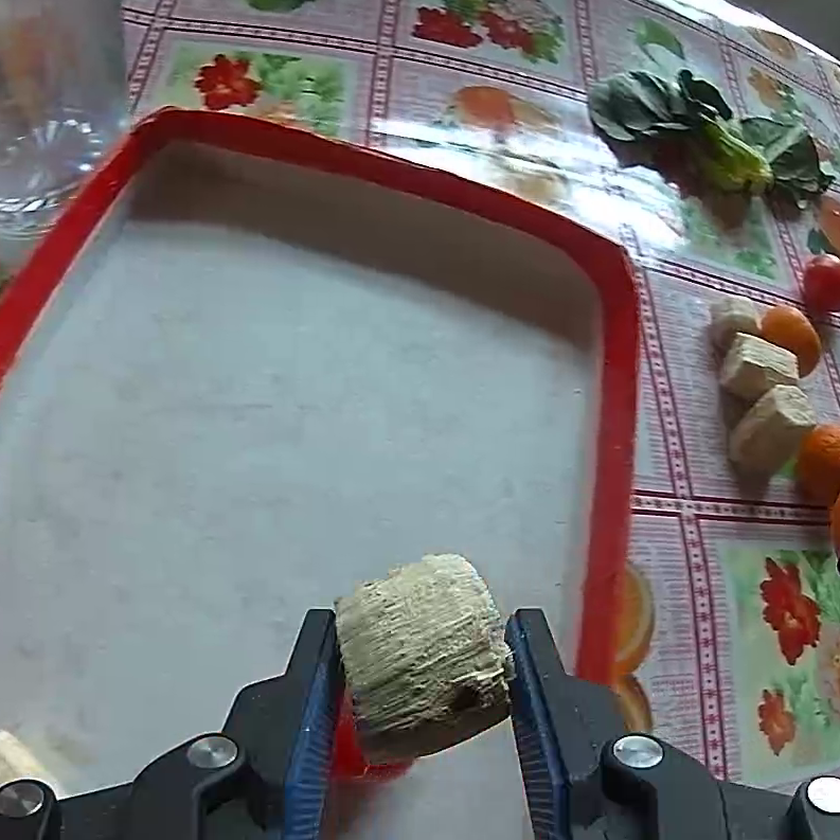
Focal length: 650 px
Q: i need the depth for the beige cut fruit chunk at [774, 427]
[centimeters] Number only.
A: 23.1
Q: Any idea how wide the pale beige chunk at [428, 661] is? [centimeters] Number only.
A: 2.6
